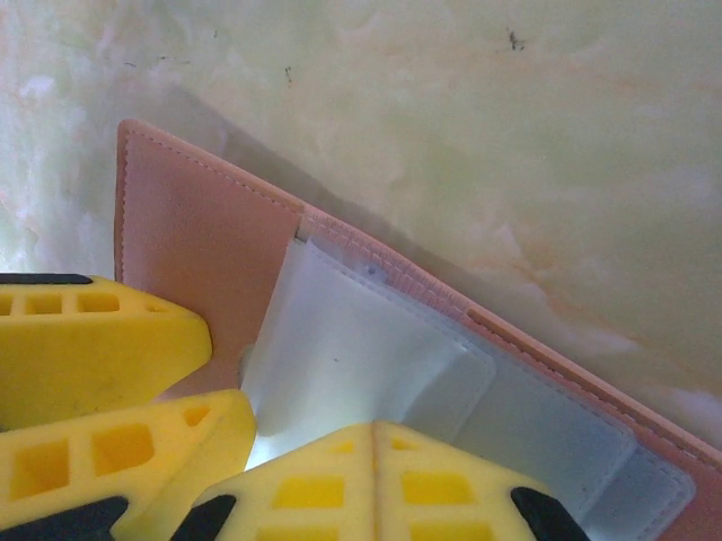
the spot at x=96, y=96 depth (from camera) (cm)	15
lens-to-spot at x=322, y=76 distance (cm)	10
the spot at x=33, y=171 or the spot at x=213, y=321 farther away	spot at x=33, y=171
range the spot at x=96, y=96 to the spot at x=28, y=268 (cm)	10
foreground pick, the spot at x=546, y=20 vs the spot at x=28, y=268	spot at x=546, y=20
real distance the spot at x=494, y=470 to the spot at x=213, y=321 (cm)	9
